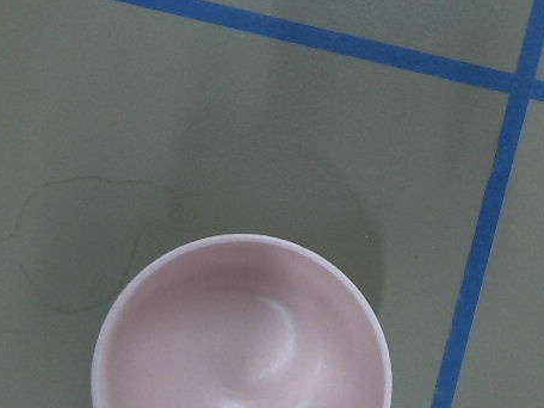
[request] I want to know how far point 142,160 is from the camera. (in meters)
[reply] 0.281 m
[request] What's the depth to point 254,263? (in meters)
[reply] 0.248 m
[request] From the camera, how far is point 191,66? (in meters)
[reply] 0.277 m
[request] I want to know how far point 189,17 is from the camera. (in meters)
[reply] 0.276 m
[request] What's the range from the camera to point 75,272? (in meters)
[reply] 0.285 m
[request] Find the depth of point 222,345. (in meters)
[reply] 0.273 m
[request] Give the 3D distance separating point 292,16 and point 222,345. (in meters)
[reply] 0.168 m
[request] What's the distance from my viewpoint to point 292,16? (in meters)
[reply] 0.274 m
